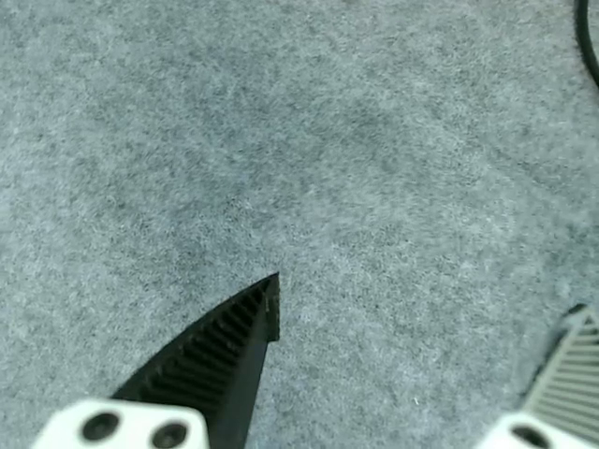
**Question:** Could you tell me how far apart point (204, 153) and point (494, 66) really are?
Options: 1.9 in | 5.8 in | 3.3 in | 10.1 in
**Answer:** 5.8 in

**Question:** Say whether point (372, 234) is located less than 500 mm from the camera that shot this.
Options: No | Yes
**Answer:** Yes

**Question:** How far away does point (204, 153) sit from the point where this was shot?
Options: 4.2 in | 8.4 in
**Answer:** 8.4 in

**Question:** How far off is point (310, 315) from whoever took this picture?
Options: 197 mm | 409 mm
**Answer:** 197 mm

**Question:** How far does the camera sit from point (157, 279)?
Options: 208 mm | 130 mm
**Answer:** 208 mm

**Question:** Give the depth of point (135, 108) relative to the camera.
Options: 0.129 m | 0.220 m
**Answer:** 0.220 m

